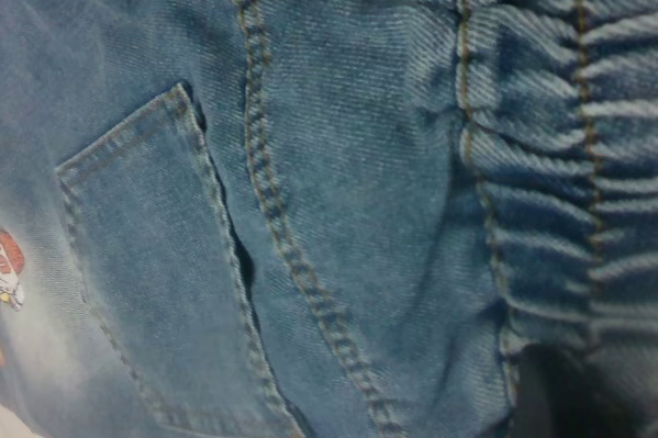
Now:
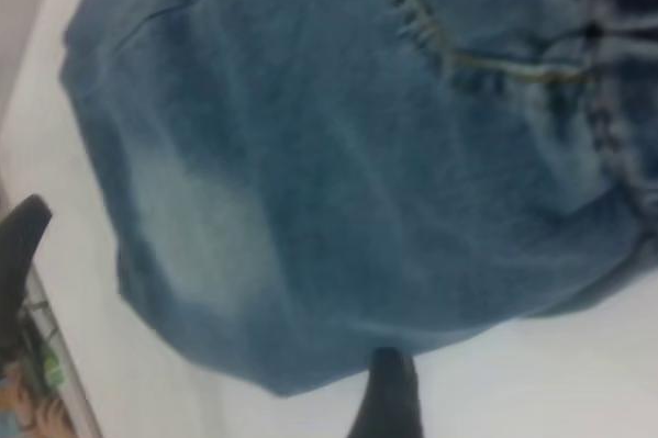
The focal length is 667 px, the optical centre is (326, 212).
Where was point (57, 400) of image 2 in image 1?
out of view
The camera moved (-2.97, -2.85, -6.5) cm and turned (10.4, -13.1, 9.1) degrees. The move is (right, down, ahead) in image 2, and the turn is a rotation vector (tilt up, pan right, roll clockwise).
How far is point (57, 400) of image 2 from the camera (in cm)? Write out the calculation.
Match in image 1: out of view, so can't triangulate
Estimated depth ≈ 182.7 cm
